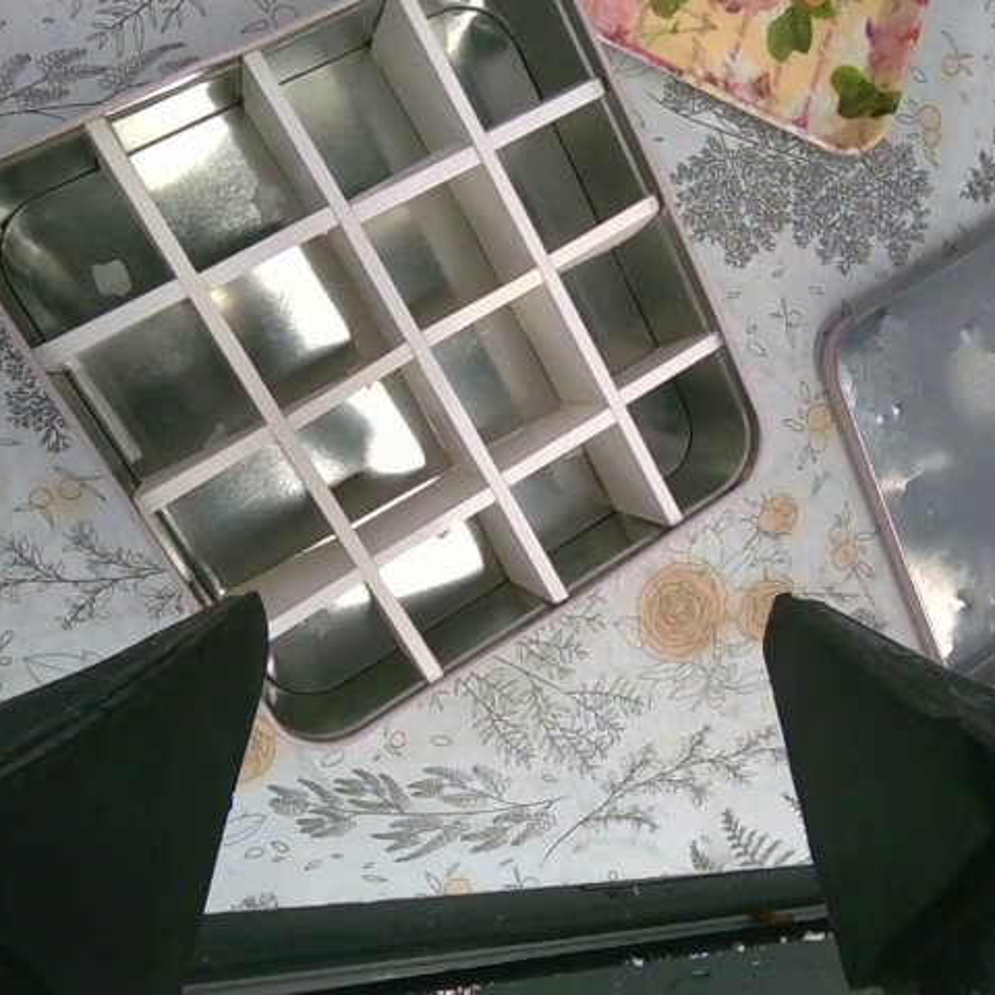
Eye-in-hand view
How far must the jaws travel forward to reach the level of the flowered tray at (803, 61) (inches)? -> 11 inches
